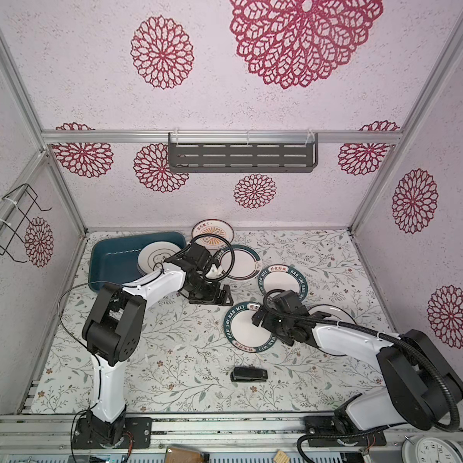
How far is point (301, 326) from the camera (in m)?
0.67
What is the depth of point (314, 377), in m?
0.85
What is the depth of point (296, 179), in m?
1.12
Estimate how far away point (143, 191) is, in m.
1.14
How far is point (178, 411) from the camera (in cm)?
79.4
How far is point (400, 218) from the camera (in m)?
1.01
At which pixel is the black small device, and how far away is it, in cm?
(239, 374), 81.8 cm
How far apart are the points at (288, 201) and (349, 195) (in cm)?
24.6
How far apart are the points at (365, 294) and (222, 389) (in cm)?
62.0
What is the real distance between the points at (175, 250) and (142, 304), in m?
0.62
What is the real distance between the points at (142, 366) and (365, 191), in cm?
106.0
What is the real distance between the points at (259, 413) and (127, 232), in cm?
84.8
